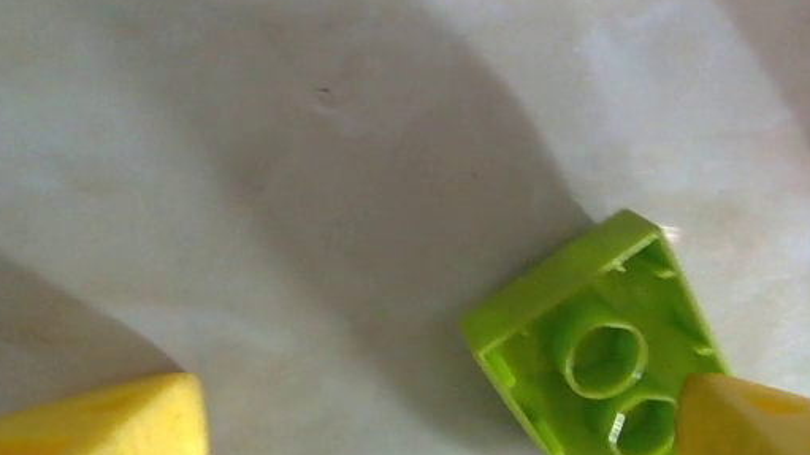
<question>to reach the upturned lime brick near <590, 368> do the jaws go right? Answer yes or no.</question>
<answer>Yes</answer>
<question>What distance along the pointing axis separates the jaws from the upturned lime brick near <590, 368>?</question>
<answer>About 0.2 inches.</answer>
